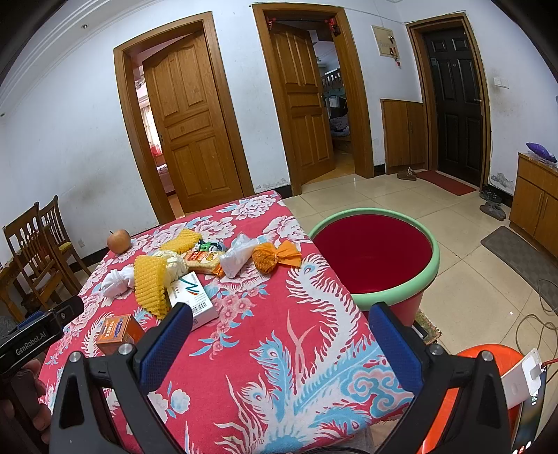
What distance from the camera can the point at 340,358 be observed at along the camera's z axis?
16.6 centimetres

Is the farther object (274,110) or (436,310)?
(274,110)

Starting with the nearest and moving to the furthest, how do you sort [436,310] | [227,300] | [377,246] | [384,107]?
[227,300], [377,246], [436,310], [384,107]

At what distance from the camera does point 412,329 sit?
0.256 feet

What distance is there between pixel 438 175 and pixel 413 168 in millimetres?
346

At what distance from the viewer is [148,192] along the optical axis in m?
1.68

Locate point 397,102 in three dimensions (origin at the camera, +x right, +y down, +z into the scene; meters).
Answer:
(1.302, -1.561, 1.732)

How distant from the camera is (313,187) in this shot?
7.254ft

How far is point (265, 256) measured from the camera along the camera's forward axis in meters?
0.29

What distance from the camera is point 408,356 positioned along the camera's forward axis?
2.53 inches

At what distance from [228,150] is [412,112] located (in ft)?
7.03

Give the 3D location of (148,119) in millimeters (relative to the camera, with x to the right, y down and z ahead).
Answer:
(-2276, -2133, 2750)

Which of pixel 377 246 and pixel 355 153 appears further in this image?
pixel 355 153

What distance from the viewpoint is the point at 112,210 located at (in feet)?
5.36

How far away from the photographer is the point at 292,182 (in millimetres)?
2007

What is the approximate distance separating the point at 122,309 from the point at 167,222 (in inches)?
73.40

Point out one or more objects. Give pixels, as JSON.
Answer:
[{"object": "orange stool", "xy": [445, 417]}]

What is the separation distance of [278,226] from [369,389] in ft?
1.03
